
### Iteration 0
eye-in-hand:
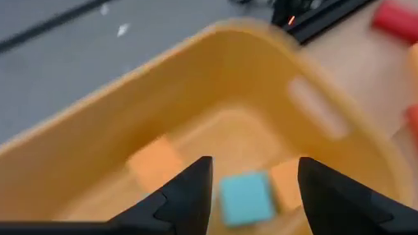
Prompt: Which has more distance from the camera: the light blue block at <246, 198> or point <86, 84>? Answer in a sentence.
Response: Comparing the light blue block at <246, 198> and point <86, 84>, the more distant object is point <86, 84>.

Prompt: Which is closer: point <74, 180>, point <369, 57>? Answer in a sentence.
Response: Between point <74, 180> and point <369, 57>, the lens is nearest to point <74, 180>.

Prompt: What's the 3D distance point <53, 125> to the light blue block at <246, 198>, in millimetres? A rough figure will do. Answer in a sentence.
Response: Between point <53, 125> and the light blue block at <246, 198>, the distance is 115 mm.


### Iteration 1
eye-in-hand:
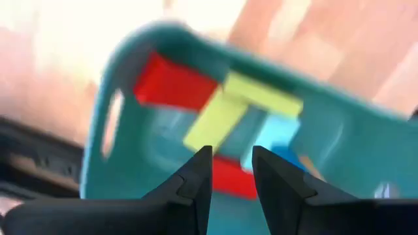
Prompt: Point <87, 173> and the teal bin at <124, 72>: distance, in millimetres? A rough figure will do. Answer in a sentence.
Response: Point <87, 173> and the teal bin at <124, 72> are 65 mm apart.

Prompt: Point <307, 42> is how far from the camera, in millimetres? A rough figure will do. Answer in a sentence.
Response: Point <307, 42> appears at a camera distance of 173 mm.

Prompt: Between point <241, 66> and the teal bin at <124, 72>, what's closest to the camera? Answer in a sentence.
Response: When point <241, 66> and the teal bin at <124, 72> are compared by distance to the camera, the closer is the teal bin at <124, 72>.

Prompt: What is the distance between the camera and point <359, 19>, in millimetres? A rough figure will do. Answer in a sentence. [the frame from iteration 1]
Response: The camera sees point <359, 19> at a depth of 167 mm.

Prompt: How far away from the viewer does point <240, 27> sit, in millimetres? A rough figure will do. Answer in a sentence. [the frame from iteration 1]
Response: Point <240, 27> is at a depth of 168 mm.

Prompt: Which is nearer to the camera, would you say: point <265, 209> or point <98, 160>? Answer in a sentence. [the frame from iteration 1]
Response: Measured from the camera, the closer of point <265, 209> and point <98, 160> is point <265, 209>.

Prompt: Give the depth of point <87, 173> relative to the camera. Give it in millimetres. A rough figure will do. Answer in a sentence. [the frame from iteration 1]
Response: The distance between the lens and point <87, 173> is 125 mm.

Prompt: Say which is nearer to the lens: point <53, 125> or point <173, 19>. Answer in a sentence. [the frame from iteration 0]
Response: Point <53, 125> and point <173, 19> differ in depth, and the closer of them is point <53, 125>.

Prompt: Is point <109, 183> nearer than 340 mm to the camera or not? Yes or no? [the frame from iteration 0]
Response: yes

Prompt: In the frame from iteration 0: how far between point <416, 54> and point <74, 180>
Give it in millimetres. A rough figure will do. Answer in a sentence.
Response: A string stretched from point <416, 54> to point <74, 180> would measure 302 mm.

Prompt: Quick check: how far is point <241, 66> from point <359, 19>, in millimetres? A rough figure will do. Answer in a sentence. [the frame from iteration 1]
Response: As the crow flies, point <241, 66> to point <359, 19> is 100 mm.

